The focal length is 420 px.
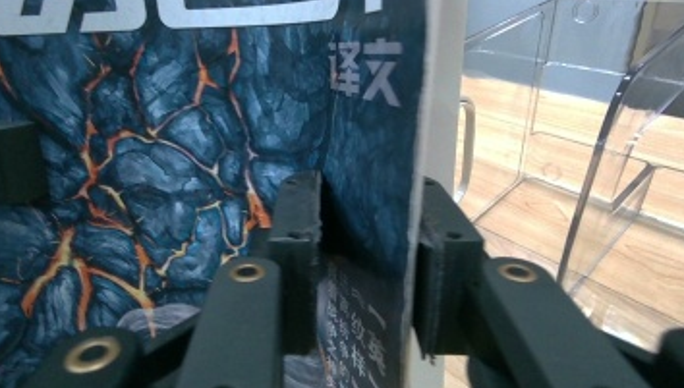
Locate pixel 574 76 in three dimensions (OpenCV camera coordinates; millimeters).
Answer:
(160, -81, 293)

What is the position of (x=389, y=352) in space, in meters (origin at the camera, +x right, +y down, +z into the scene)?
(0.009, 0.032, 0.086)

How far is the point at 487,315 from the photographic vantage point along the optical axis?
68mm

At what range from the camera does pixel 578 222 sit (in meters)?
0.20

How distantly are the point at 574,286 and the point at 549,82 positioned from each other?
0.14 metres

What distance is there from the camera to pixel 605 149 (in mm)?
187

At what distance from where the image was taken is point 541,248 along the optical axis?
29.2cm

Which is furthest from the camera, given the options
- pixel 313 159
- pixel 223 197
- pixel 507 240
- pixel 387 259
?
pixel 507 240

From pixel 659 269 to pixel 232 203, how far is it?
26.7 centimetres

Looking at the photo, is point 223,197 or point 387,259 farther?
point 223,197

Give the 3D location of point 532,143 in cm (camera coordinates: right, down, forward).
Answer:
(17.4, -4.7, 39.3)

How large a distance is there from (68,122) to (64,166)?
0.054 feet

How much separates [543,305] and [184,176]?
120 millimetres

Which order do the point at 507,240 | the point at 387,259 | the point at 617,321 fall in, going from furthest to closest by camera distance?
the point at 507,240 > the point at 617,321 > the point at 387,259

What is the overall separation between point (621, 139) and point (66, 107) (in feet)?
0.77

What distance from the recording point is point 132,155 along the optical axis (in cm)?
14.3

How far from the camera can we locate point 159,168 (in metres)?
0.15

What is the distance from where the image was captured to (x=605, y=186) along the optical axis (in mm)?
218

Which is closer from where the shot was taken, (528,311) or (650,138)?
(528,311)

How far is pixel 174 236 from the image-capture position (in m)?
0.15

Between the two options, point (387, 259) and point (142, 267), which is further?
point (142, 267)

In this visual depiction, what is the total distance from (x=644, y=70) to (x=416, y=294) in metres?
0.17

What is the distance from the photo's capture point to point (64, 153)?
14.0 centimetres
